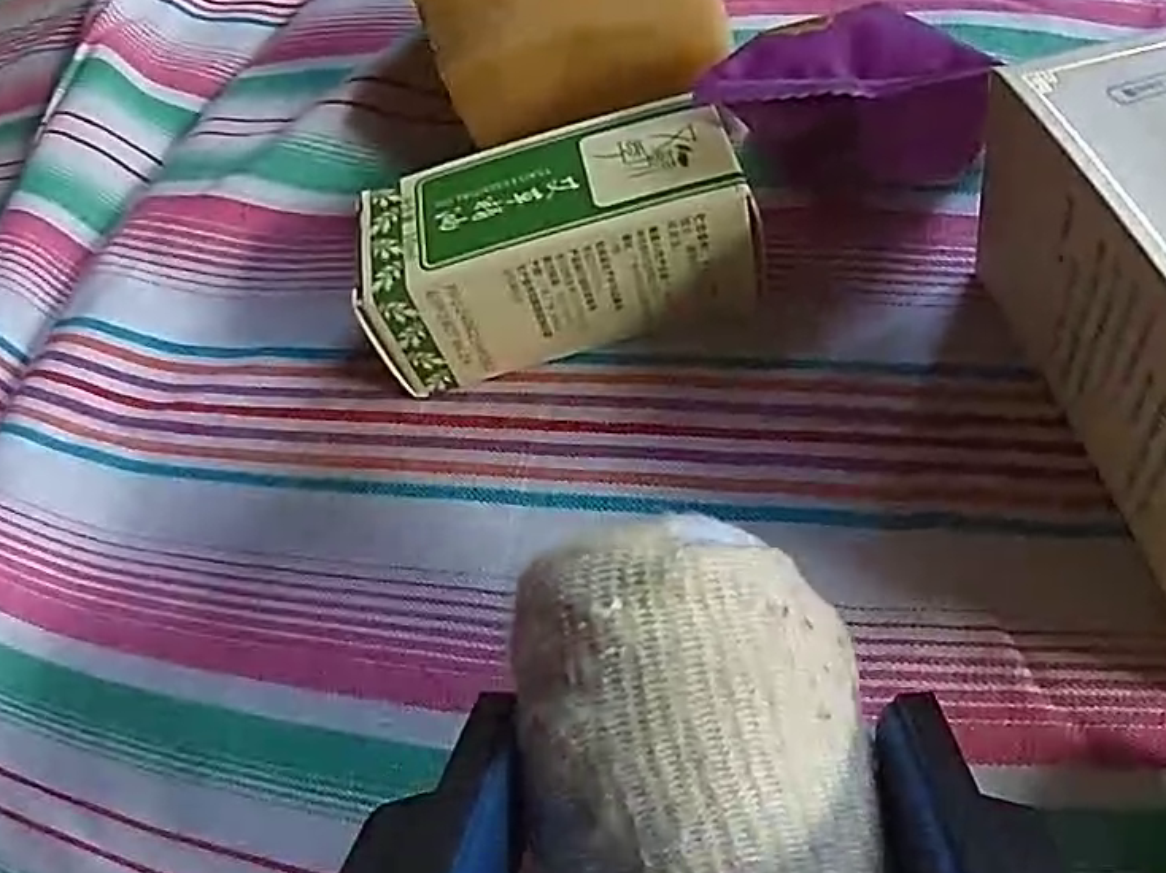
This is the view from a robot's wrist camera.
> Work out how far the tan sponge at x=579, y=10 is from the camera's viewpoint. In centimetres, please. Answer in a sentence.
In camera coordinates, the tan sponge at x=579, y=10 has a depth of 19.0 centimetres.
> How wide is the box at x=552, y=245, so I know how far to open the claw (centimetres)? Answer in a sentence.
The box at x=552, y=245 measures 4.1 centimetres across.
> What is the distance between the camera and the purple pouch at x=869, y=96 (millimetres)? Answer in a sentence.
The z-distance from the camera to the purple pouch at x=869, y=96 is 157 millimetres.
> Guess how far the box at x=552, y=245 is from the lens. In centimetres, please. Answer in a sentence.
The estimated depth of the box at x=552, y=245 from the camera is 16.3 centimetres.
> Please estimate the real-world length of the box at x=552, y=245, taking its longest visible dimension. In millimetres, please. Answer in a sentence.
The true length of the box at x=552, y=245, not its pixel size, is 71 millimetres.
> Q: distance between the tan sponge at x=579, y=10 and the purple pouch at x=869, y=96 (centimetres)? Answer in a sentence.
The direct distance between the tan sponge at x=579, y=10 and the purple pouch at x=869, y=96 works out to 7.2 centimetres.
